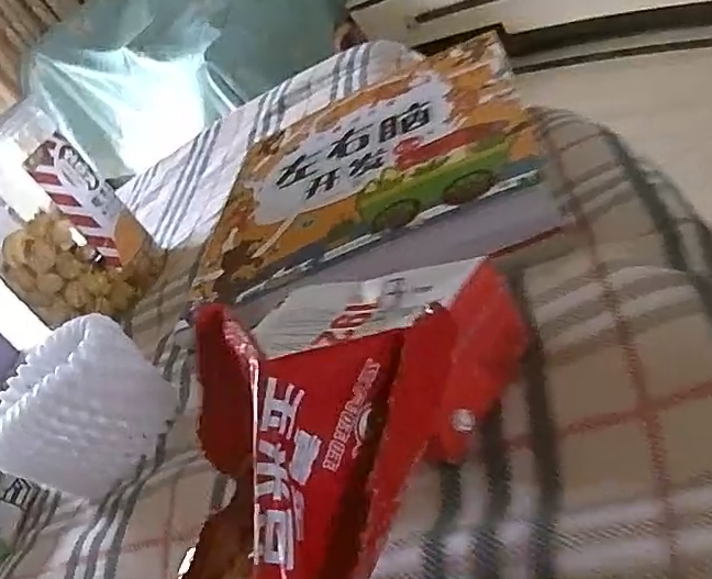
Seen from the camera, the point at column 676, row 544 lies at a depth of 11.5 cm.
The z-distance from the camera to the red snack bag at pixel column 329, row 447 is 12.0 cm.
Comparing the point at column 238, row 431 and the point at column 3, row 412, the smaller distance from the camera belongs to the point at column 238, row 431.
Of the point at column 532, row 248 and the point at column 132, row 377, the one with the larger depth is the point at column 132, row 377.
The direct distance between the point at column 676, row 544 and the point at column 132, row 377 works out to 21.7 cm.
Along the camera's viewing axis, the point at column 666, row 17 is 143.5 cm out.
